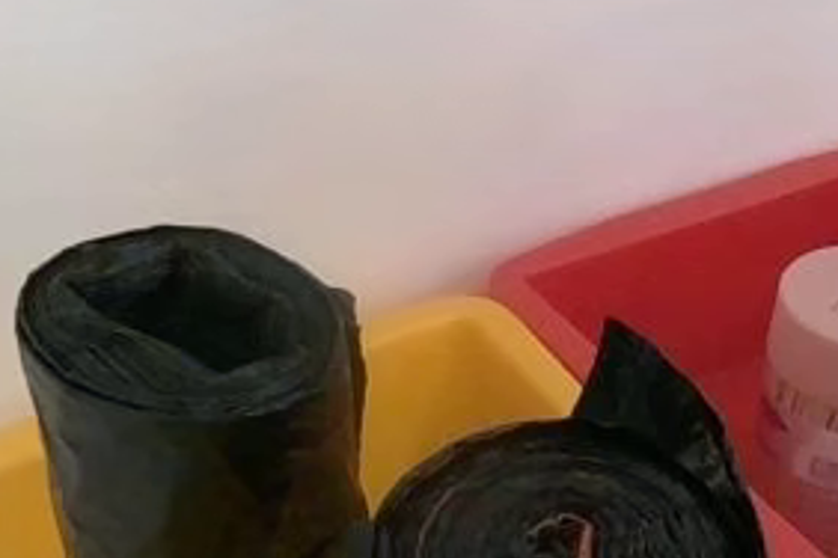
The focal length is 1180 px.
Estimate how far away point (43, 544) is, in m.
0.297
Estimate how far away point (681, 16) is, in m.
0.343
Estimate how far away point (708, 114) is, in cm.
36.7
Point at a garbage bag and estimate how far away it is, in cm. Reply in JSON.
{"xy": [194, 366], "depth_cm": 15.7}
